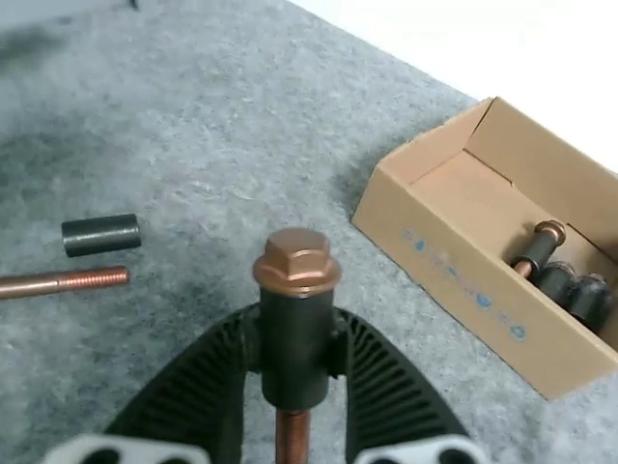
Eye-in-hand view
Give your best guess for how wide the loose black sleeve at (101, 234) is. About 1.7 centimetres.
